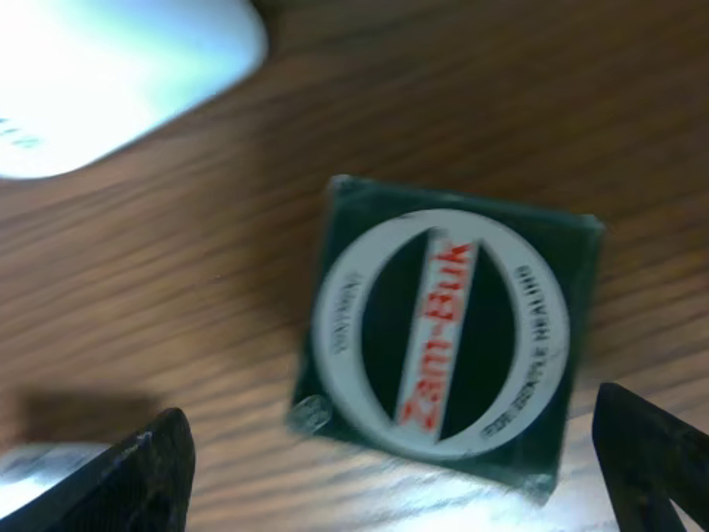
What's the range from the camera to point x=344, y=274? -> About 10.9 cm.
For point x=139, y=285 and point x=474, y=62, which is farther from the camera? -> Point x=139, y=285.
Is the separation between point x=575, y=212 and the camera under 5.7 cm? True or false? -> False.
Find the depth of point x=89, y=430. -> About 15.3 cm.
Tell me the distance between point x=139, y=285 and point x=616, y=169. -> About 14.1 cm.
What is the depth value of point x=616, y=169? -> About 12.2 cm.
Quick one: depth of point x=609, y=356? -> About 12.2 cm.
